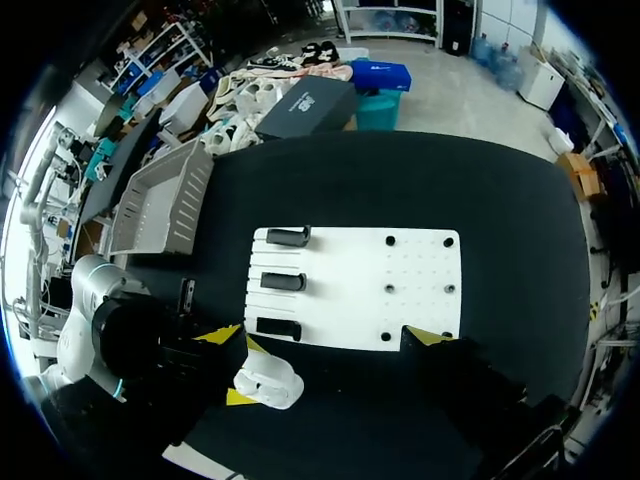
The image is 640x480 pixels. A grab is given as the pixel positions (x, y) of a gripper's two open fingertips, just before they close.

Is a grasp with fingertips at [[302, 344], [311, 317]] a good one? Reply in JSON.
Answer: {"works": true}

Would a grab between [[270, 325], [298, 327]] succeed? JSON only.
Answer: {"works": false, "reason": "too_narrow"}

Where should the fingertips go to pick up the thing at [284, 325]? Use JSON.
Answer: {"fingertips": [[283, 341], [285, 311]]}

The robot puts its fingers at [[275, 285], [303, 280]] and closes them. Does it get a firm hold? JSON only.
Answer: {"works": false, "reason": "too_narrow"}

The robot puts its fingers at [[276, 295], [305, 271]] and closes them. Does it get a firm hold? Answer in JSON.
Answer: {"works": false, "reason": "finger_hits_object"}

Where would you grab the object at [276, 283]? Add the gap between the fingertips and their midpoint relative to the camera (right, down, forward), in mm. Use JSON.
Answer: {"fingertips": [[287, 298], [290, 267]], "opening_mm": 41, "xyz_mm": [-47, 42, 276]}

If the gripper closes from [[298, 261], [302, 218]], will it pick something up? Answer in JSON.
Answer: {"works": true}

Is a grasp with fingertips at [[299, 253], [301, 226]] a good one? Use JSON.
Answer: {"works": true}

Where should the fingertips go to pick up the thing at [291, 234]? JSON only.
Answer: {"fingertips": [[291, 255], [294, 225]]}

